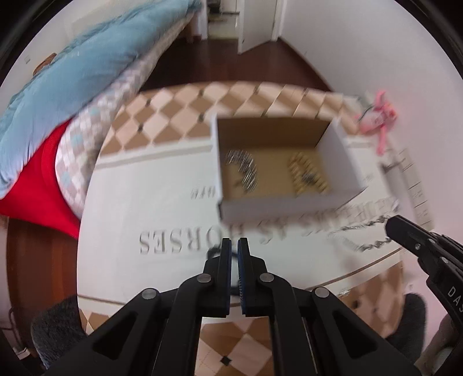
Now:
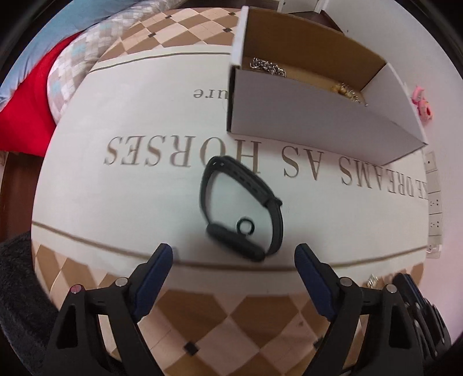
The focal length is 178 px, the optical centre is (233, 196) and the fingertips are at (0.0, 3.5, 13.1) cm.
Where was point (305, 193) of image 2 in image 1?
[278, 249]
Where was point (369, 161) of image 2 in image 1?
[327, 209]
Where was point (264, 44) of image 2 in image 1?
[234, 140]
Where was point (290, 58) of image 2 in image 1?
[255, 143]
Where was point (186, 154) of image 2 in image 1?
[198, 241]
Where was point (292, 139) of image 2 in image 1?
[265, 216]
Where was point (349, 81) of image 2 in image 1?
[305, 143]
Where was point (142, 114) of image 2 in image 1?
[158, 213]
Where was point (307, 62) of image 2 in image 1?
[268, 142]
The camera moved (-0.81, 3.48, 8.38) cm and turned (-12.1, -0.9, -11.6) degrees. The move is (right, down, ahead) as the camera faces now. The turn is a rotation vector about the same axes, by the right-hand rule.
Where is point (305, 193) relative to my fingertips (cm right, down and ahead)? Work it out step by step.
In image 1: (278, 249)
Lens distortion: small
Corrected for the turn = (278, 249) rotated by (12.1, 0.9, 11.6) degrees = (272, 218)
Shift in x = 272 - 305 = -33 px
Pixels from centre = 272 - 233 = 39 px
Depth = (focal length * move right - pixels from centre * move ahead) / shift = (178 * (-0.81) - 39 * 8.38) / (-33) = (-144.18 - 326.82) / (-33) = -471 / (-33) = 14.3 cm
Right of the camera ≈ 6.2 cm
Down from the camera ≈ -0.2 cm
From the fingertips = (right, down, depth) - fingertips = (6.2, -0.2, 14.3) - (0.0, 3.5, 13.1) = (6.2, -3.7, 1.2) cm
Between the fingers? no
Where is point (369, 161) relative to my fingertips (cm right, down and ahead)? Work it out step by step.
In image 1: (327, 209)
Lens distortion: too large to triangulate
Depth ≈ 14.5 cm
Right of the camera ≈ 14.5 cm
Down from the camera ≈ -3.7 cm
From the fingertips = (right, down, depth) - fingertips = (14.5, -3.7, 14.5) - (0.0, 3.5, 13.1) = (14.5, -7.2, 1.4) cm
Between the fingers? no
